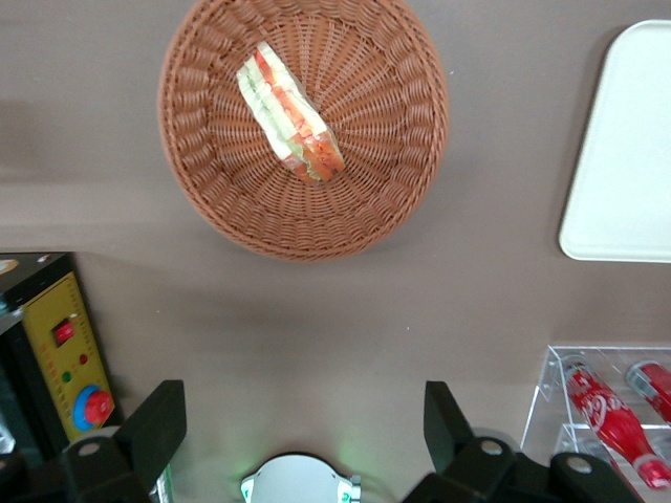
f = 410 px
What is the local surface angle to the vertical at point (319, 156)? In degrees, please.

36

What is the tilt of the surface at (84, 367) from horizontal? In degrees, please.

89

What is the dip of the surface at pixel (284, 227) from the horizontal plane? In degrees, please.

61

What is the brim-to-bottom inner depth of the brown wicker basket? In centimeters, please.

4.3

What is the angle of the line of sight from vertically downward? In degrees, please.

22

